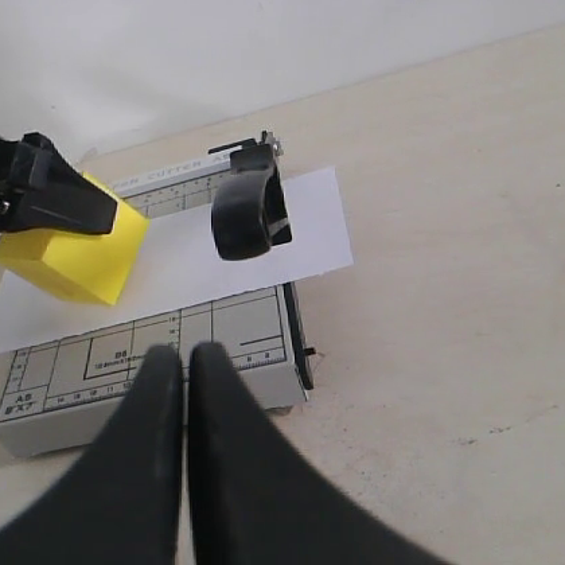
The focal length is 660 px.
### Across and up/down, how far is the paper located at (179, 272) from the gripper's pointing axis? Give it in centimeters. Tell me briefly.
It's 0.2 centimetres left and 11.5 centimetres down.

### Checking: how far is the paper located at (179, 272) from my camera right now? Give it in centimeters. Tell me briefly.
Depth: 43.2 centimetres.

